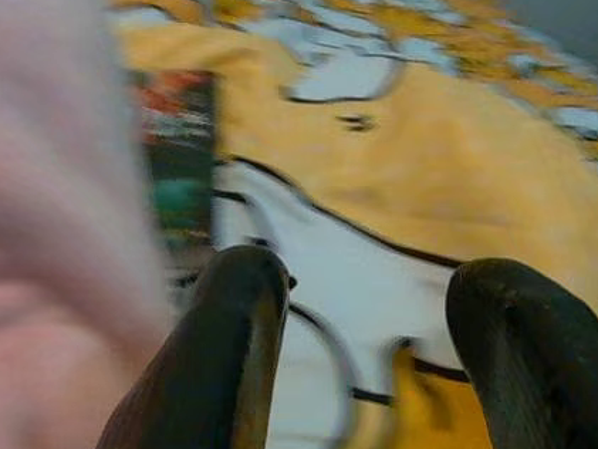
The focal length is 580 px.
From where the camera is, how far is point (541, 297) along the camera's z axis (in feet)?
0.261

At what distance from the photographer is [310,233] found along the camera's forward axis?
1.083 ft

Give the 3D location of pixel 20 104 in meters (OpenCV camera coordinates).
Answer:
(-0.063, -0.027, 0.133)

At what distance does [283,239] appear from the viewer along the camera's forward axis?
1.060 ft

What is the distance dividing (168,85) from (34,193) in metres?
0.314

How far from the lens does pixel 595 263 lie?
297mm

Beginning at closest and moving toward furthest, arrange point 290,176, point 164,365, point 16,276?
point 164,365 → point 16,276 → point 290,176

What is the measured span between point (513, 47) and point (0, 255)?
0.903 metres

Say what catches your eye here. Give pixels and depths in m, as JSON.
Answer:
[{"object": "blanket", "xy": [479, 191], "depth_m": 0.313}]

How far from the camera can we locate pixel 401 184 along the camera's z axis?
0.345 metres

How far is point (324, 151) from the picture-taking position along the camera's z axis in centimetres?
37.7

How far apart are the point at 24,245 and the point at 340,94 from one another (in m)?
0.330

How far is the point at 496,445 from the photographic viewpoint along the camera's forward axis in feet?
0.279

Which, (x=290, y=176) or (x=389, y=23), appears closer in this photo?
(x=290, y=176)

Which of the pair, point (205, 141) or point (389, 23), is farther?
point (389, 23)

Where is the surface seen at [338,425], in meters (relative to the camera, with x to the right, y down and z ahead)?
(0.018, 0.091, 0.260)

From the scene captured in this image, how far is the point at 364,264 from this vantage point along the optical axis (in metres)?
0.317

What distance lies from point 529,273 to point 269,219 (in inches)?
9.83
